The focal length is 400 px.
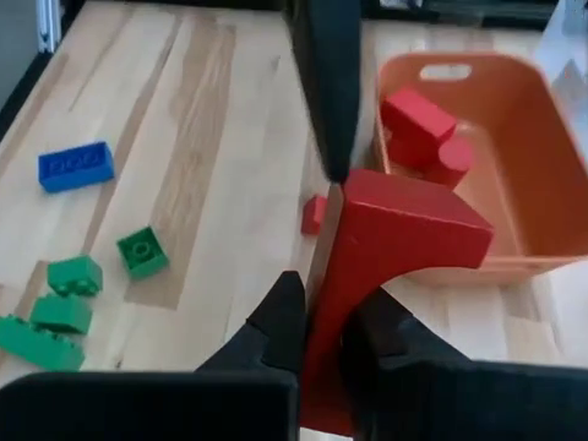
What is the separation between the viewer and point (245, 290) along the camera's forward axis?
0.330 metres

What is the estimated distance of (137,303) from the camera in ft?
1.046

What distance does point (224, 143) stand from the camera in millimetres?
408

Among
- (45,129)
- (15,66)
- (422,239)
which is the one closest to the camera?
(422,239)

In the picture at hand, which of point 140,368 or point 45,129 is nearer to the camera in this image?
point 140,368

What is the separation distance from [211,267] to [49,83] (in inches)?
12.25

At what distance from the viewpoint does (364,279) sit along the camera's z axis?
8.3 cm

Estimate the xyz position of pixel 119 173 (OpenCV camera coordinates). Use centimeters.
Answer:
(-17.4, -4.7, 38.3)

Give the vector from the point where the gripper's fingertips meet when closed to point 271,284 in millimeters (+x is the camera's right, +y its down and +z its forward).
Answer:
(-22, 35, 224)

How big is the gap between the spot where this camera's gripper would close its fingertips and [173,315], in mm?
237

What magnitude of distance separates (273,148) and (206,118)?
0.085m

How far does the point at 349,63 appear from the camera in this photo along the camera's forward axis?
8.3cm

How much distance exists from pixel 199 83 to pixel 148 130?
8.6 cm

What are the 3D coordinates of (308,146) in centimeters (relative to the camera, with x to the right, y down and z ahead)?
(1.4, -7.6, 41.1)

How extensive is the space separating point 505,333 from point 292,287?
29.4 centimetres

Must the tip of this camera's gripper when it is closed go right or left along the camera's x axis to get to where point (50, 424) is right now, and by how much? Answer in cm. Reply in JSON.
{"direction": "left", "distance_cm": 2.5}

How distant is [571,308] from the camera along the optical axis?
13.28 inches

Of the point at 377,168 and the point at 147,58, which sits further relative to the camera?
the point at 147,58

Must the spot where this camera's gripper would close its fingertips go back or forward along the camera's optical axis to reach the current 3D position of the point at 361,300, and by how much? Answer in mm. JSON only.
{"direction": "back", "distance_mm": 26}

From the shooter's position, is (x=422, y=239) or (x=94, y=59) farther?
(x=94, y=59)

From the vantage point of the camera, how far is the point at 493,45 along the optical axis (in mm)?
504

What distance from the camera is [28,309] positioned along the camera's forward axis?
310 millimetres

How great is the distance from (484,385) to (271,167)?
0.367m

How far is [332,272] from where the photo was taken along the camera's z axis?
0.083 m

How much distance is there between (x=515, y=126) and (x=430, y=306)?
0.191 metres

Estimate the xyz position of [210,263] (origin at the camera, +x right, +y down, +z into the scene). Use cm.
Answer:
(-7.3, 3.8, 34.0)

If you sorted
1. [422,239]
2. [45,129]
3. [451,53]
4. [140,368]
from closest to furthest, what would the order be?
1. [422,239]
2. [140,368]
3. [451,53]
4. [45,129]
